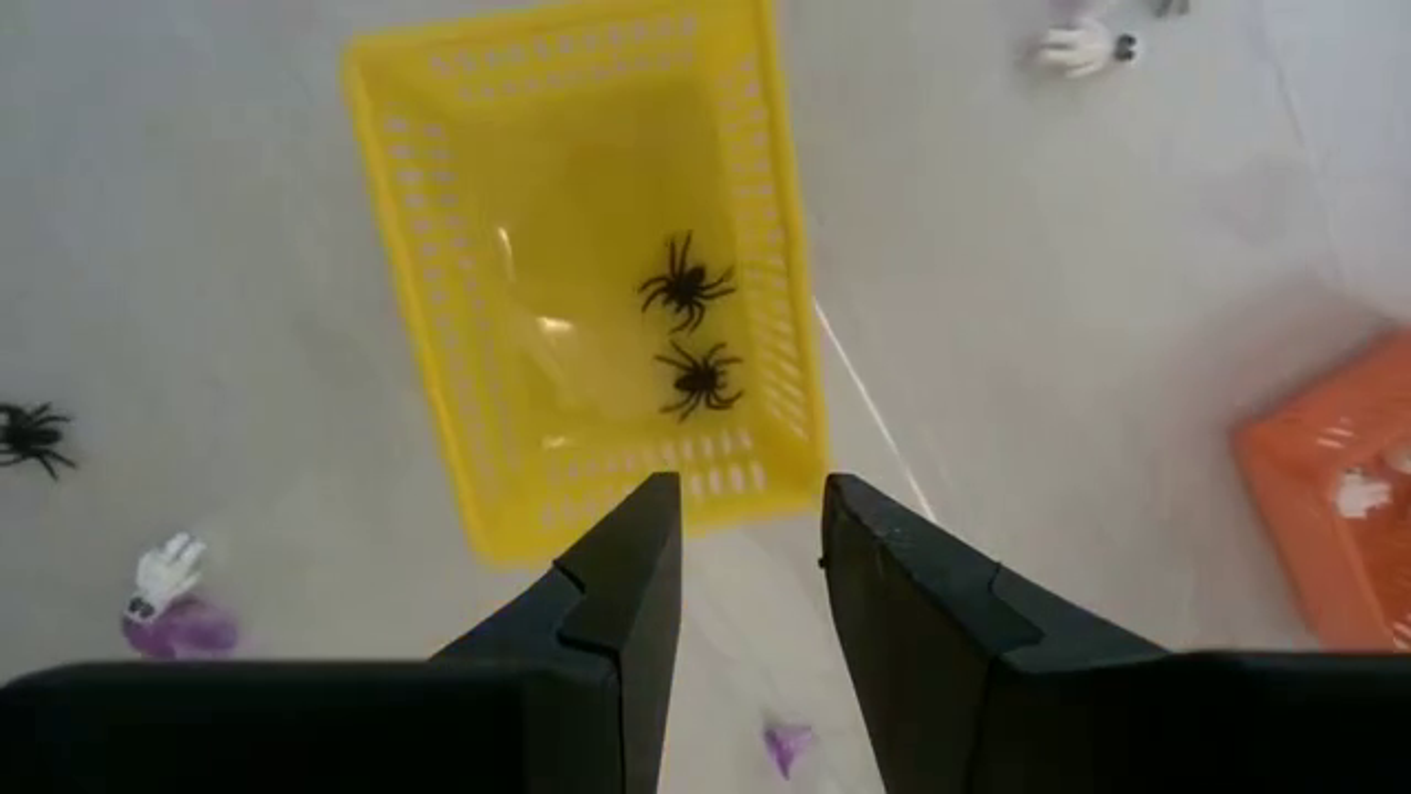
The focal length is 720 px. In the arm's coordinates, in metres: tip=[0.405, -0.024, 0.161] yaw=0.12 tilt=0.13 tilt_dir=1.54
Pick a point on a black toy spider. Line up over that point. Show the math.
Black toy spider: pixel (684, 287)
Going straight down, the gripper lands at: (722, 348)
Error right in the image ≈ -0.013 m
Error up in the image ≈ 0.022 m
Image right, in the arm's axes = (cos(yaw), sin(yaw)) = (cos(0.12), sin(0.12)) = (0.993, 0.120)
Image up, in the arm's axes = (-sin(yaw), cos(yaw)) = (-0.120, 0.993)
Move = error right · image right + error up · image up = -0.013 · (0.993, 0.120) + 0.022 · (-0.120, 0.993) = (-0.016, 0.020) m
New position = tip + move = (0.405, -0.024) + (-0.016, 0.020) = (0.389, -0.004) m
Length of the move = √((-0.016)² + 0.020²) = 0.026 m
Already lined up (within 0.02 m)? 0.026 ≥ 0.02, so no
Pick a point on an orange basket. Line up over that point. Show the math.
Orange basket: pixel (1330, 437)
Going straight down, the gripper lands at: (722, 348)
Error right in the image ≈ 0.227 m
Error up in the image ≈ -0.033 m
Image right, in the arm's axes = (cos(yaw), sin(yaw)) = (cos(0.12), sin(0.12)) = (0.993, 0.120)
Image up, in the arm's axes = (-sin(yaw), cos(yaw)) = (-0.120, 0.993)
Move = error right · image right + error up · image up = 0.227 · (0.993, 0.120) + (-0.033) · (-0.120, 0.993) = (0.229, -0.006) m
New position = tip + move = (0.405, -0.024) + (0.229, -0.006) = (0.634, -0.030) m
Length of the move = √(0.229² + (-0.006)²) = 0.229 m
Already lined up (within 0.02 m)? 0.229 ≥ 0.02, so no
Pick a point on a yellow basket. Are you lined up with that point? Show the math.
Yellow basket: pixel (576, 124)
Going straight down, the gripper lands at: (722, 348)
Error right in the image ≈ -0.049 m
Error up in the image ≈ 0.075 m
Image right, in the arm's axes = (cos(yaw), sin(yaw)) = (cos(0.12), sin(0.12)) = (0.993, 0.120)
Image up, in the arm's axes = (-sin(yaw), cos(yaw)) = (-0.120, 0.993)
Move = error right · image right + error up · image up = -0.049 · (0.993, 0.120) + 0.075 · (-0.120, 0.993) = (-0.058, 0.069) m
New position = tip + move = (0.405, -0.024) + (-0.058, 0.069) = (0.347, 0.045) m
Length of the move = √((-0.058)² + 0.069²) = 0.090 m
Lined up (within 0.02 m)? 0.090 ≥ 0.02, so no
